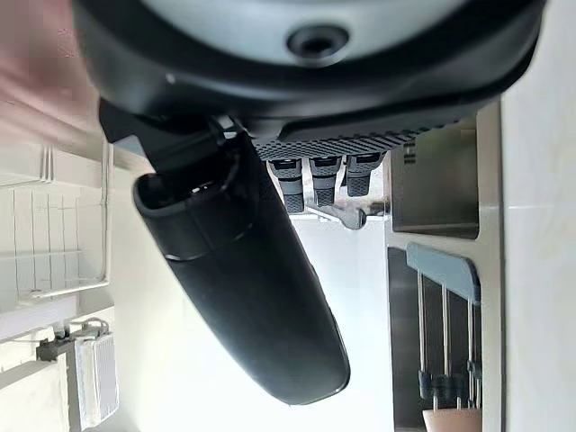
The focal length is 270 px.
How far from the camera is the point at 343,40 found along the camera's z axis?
0.039m

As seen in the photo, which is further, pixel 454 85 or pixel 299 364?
pixel 299 364

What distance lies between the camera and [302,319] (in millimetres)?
72

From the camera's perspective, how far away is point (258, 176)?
6.0 centimetres

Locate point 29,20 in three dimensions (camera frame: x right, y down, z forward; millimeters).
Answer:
(-122, -97, 125)

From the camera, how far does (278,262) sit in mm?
65

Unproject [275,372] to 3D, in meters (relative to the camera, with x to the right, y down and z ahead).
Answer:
(-0.003, 0.044, 0.081)

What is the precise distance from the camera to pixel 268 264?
0.064 meters

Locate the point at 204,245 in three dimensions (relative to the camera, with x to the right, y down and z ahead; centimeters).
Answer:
(-1.8, 0.4, 5.9)

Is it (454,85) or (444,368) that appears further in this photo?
(444,368)

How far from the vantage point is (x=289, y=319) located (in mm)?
71

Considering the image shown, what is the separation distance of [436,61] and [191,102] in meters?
0.042

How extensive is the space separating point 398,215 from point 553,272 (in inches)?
13.55

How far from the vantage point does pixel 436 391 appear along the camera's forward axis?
365 mm

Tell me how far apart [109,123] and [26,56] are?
13.3 cm

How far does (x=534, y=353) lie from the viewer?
15.0 cm

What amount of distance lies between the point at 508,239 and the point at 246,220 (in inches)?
7.32

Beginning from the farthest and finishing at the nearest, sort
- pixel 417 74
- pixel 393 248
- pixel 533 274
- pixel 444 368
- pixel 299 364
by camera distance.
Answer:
pixel 393 248 > pixel 444 368 > pixel 533 274 > pixel 299 364 > pixel 417 74

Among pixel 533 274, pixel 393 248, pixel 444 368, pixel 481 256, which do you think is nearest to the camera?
pixel 533 274

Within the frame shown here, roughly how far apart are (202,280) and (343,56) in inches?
2.11

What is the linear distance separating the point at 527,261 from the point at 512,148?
68 mm

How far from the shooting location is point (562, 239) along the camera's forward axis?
130 millimetres

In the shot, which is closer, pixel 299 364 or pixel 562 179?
pixel 299 364
